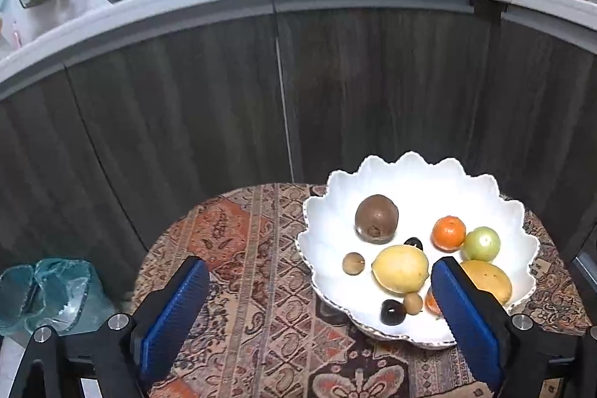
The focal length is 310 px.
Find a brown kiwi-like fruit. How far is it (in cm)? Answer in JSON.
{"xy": [375, 217], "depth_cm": 36.3}
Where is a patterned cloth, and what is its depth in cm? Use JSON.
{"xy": [273, 310], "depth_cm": 31.9}
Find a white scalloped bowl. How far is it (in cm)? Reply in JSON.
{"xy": [422, 171], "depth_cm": 42.7}
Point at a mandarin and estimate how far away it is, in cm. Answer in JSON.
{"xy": [448, 233], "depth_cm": 34.9}
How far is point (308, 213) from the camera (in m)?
0.357
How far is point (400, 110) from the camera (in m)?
0.597
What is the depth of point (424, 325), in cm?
28.1
